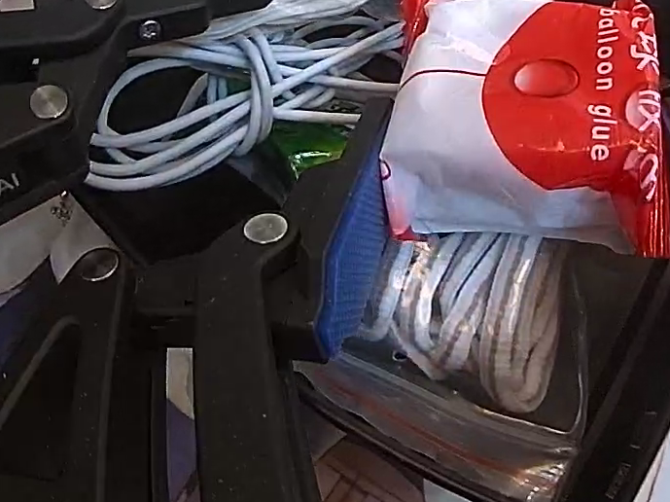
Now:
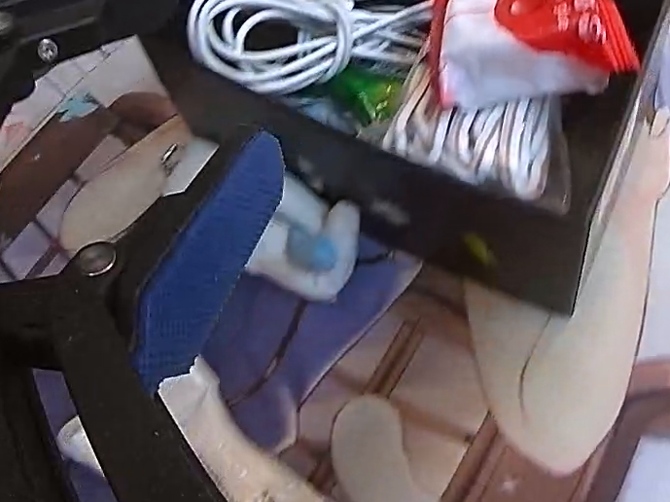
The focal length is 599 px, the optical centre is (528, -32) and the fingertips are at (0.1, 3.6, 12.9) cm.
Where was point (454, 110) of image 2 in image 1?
[413, 251]
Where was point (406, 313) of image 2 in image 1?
[342, 469]
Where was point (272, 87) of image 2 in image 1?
[154, 179]
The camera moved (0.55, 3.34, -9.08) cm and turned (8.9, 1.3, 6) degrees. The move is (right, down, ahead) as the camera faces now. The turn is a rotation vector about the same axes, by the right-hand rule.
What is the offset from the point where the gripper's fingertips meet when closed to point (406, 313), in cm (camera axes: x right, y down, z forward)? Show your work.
Same point in image 1: (342, 469)
Lens distortion: too large to triangulate
Depth ≈ 18.0 cm
Right of the camera ≈ -4.2 cm
Down from the camera ≈ 12.0 cm
From the fingertips = (right, down, depth) − fingertips = (-4.2, 12.0, 18.0) − (0.1, 3.6, 12.9) = (-4.3, 8.4, 5.1) cm
Would the fingertips close on that exact spot? no
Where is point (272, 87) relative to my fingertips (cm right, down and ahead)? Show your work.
Same point in image 1: (154, 179)
Lens distortion: too large to triangulate
Depth ≈ 19.3 cm
Right of the camera ≈ -9.0 cm
Down from the camera ≈ 4.2 cm
From the fingertips = (right, down, depth) − fingertips = (-9.0, 4.2, 19.3) − (0.1, 3.6, 12.9) = (-9.1, 0.6, 6.4) cm
Would the fingertips close on that exact spot? no
